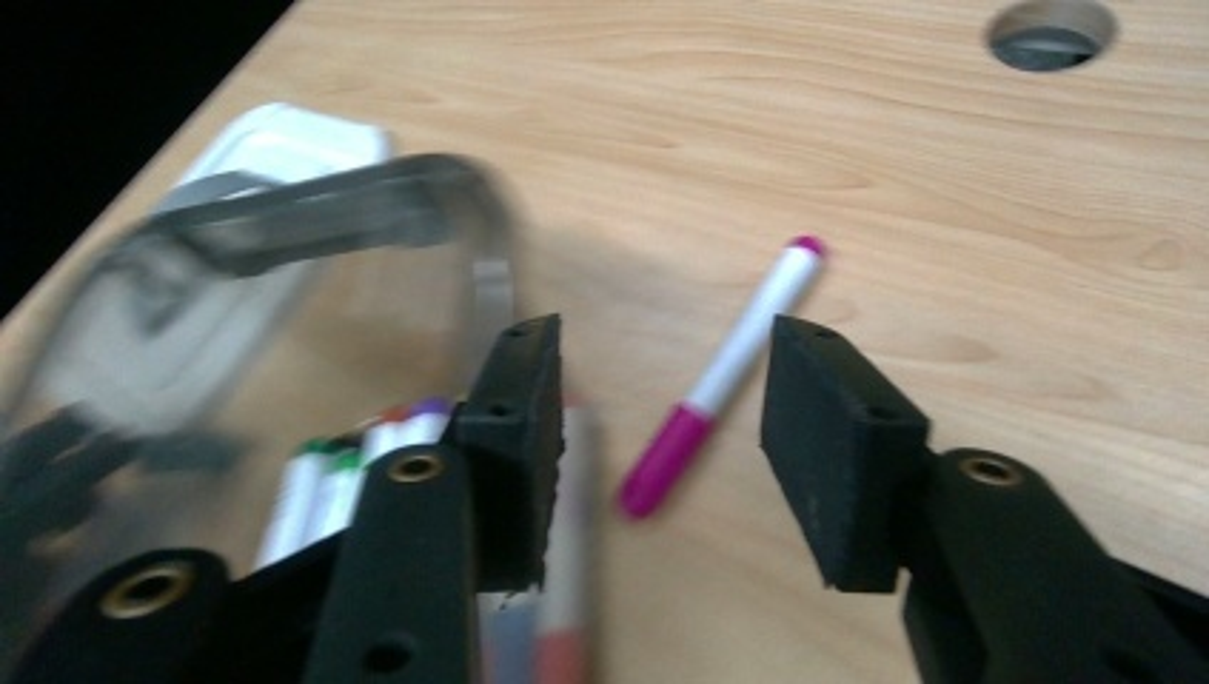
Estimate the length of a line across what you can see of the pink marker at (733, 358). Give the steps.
Real size ≈ 13.4 cm
Endpoints: (628, 514), (816, 238)
Size in the image = √((816 − 628)² + (514 − 238)²) = 334 px
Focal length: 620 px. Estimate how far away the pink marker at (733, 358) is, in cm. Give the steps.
Distance from the camera = focal length × real size / size in the image = 620 × 13.4 / 334 = 24.9 cm
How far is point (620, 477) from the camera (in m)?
0.249
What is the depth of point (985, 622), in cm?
5.1
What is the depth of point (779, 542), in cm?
21.9
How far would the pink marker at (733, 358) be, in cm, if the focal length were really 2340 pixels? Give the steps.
Distance from the camera = focal length × real size / size in the image = 2340 × 13.4 / 334 = 93.9 cm
